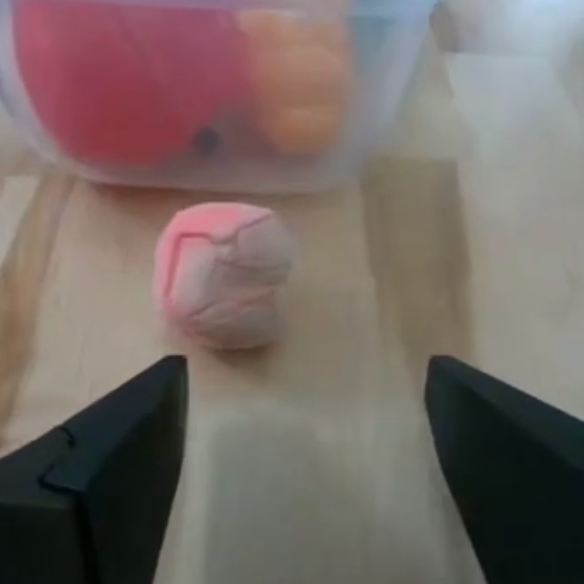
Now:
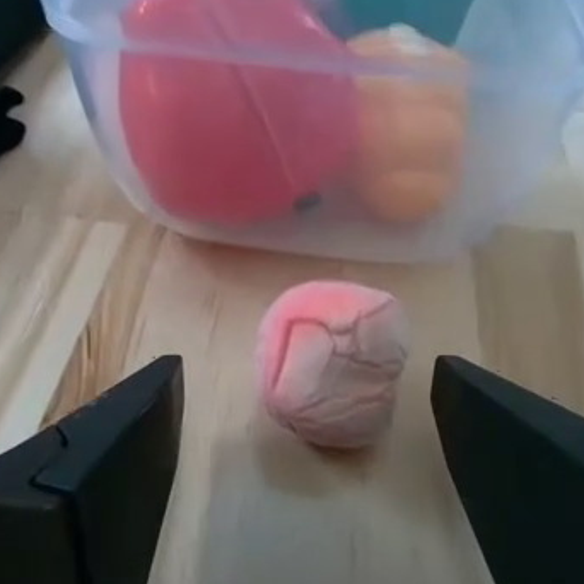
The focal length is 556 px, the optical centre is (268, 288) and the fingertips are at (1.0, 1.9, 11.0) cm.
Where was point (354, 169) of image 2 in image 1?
[246, 106]
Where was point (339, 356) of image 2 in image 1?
[221, 263]
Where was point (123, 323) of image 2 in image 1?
[38, 264]
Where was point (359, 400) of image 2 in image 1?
[243, 303]
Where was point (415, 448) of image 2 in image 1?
[310, 347]
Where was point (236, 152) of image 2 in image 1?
[129, 93]
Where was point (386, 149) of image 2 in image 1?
[274, 84]
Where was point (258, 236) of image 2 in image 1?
[161, 176]
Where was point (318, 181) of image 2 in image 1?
[212, 119]
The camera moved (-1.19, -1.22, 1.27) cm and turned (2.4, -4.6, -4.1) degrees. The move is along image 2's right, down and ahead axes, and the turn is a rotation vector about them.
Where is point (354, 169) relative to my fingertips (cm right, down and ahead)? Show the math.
Match in image 1: (246, 106)
Lens distortion: small
With the camera's turn undone = (246, 106) rotated by (-2.4, 4.6, 4.1) degrees = (303, 132)
Disparity in x = 303 - 354 = -51 px
Pixels from centre = 303 - 268 = 35 px
Depth = (focal length × move right - pixels from centre × move ahead) / disparity = (556 × (-1.19) - 35 × 1.27) / (-51) = (-661.64 - 44.45) / (-51) = -706.09 / (-51) = 13.8 cm
Right of the camera = (x - centre x) × depth / focal length = (354 - 268) × 13.8 / 556 = 2.1 cm
Down from the camera = (y - centre y) × depth / focal length = (169 - 288) × 13.8 / 556 = -3.0 cm
From the fingertips = (right, down, depth) - fingertips = (2.1, -3.0, 13.8) - (1.0, 1.9, 11.0) = (1.1, -4.9, 2.8) cm
Between the fingers? no
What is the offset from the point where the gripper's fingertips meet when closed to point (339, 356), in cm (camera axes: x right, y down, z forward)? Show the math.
Match in image 1: (221, 263)
Lens distortion: small
With the camera's turn undone = (221, 263) rotated by (-2.4, 4.6, 4.1) degrees = (267, 285)
Disparity in x = 267 - 339 = -72 px
Pixels from centre = 267 - 268 = -1 px
Depth = (focal length × move right - pixels from centre × move ahead) / disparity = (556 × (-1.19) - (-1) × 1.27) / (-72) = (-661.64 - (-1.27)) / (-72) = -660.37 / (-72) = 9.2 cm
Right of the camera = (x - centre x) × depth / focal length = (339 - 268) × 9.2 / 556 = 1.2 cm
Down from the camera = (y - centre y) × depth / focal length = (356 - 288) × 9.2 / 556 = 1.1 cm
From the fingertips = (right, down, depth) - fingertips = (1.2, 1.1, 9.2) - (1.0, 1.9, 11.0) = (0.2, -0.8, -1.8) cm
Between the fingers? maybe
